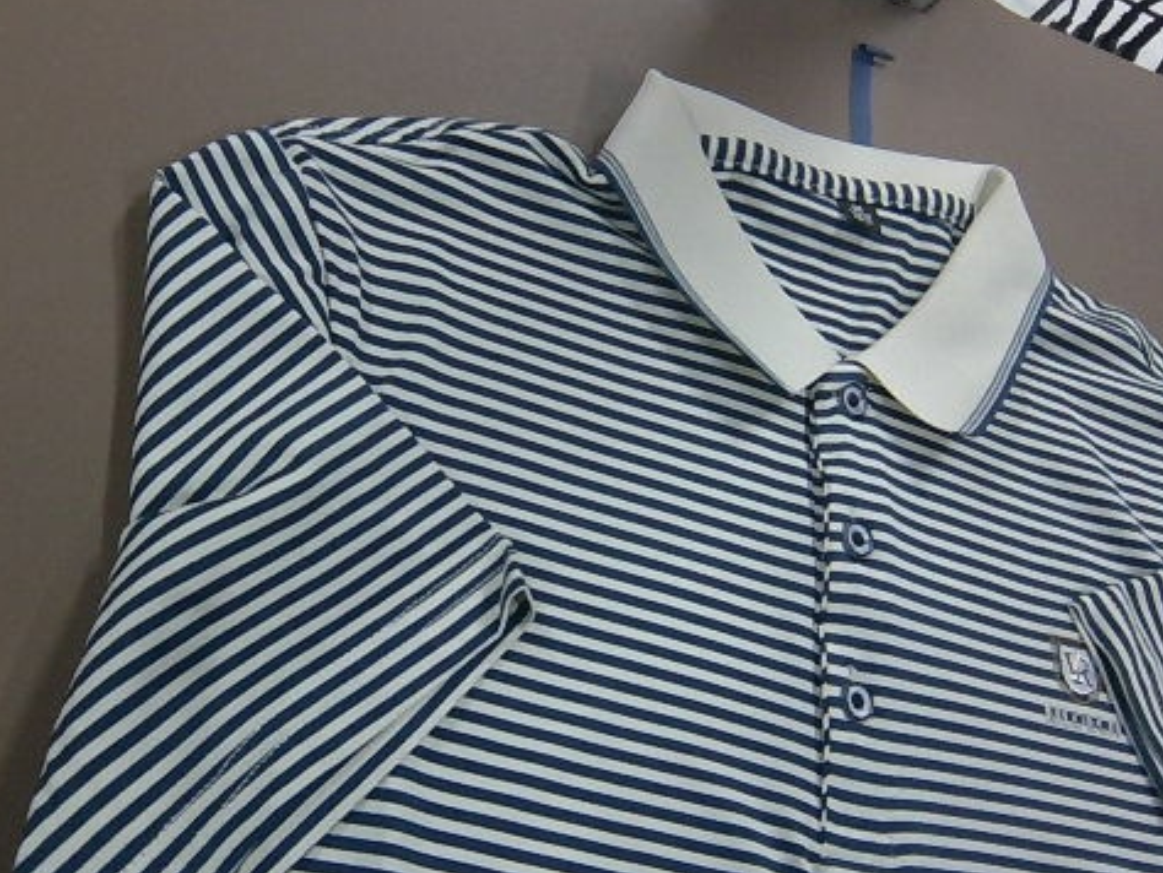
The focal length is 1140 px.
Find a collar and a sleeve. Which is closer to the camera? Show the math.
Collar: pixel (950, 354), depth ~ 39.9 cm
Sleeve: pixel (307, 594), depth ~ 29.0 cm
Comparison: 29.0 < 39.9
Answer: sleeve
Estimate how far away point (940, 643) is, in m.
0.36
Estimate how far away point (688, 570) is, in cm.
34.0
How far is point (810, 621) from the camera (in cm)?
34.7
